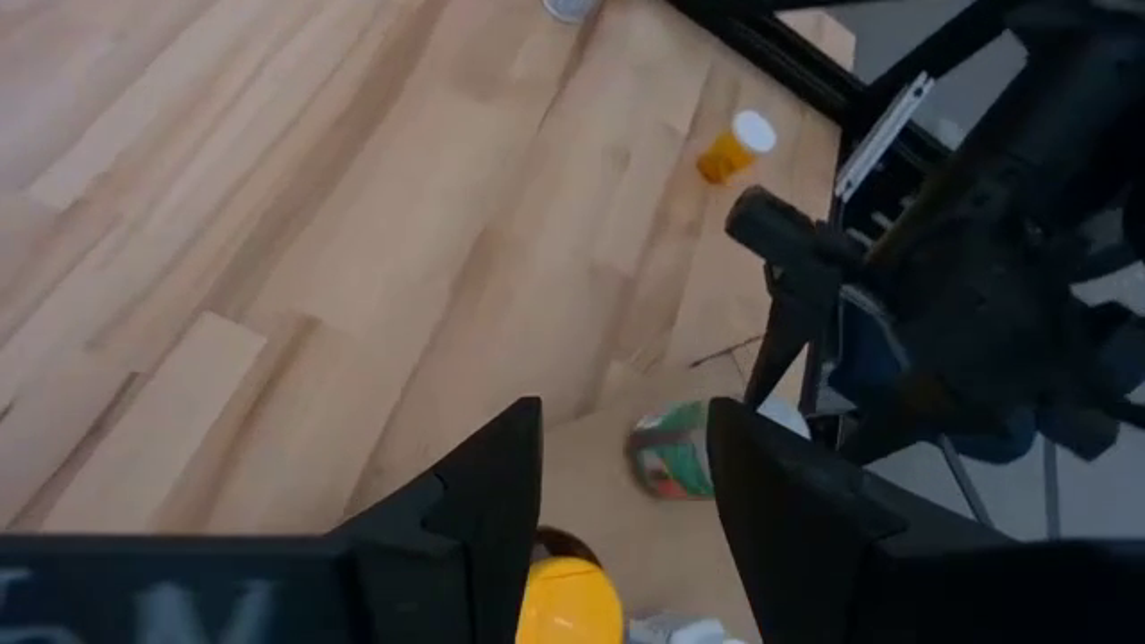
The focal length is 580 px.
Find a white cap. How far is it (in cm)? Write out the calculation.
Pixel: (754, 131)
Opposite edges: (736, 114), (770, 149)
Size in pixels = √((770 − 736)² + (149 − 114)²) = 49 px
Physical size ≈ 4.6 cm
Distance = focal length × physical size / size in pixels = 580 × 4.6 / 49 = 54.4 cm
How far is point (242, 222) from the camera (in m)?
0.392
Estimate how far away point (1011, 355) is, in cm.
22.4
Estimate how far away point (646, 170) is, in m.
0.562
